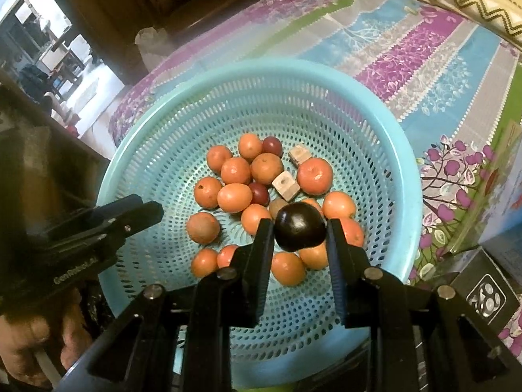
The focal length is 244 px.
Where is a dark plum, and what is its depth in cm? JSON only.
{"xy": [300, 228], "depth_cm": 11.0}
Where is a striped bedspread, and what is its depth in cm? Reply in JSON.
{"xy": [419, 48], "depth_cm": 39.5}
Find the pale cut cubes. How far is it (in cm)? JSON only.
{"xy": [286, 185], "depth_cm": 28.0}
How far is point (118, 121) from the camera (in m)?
0.48
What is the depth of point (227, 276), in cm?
7.6
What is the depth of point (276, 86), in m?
0.29
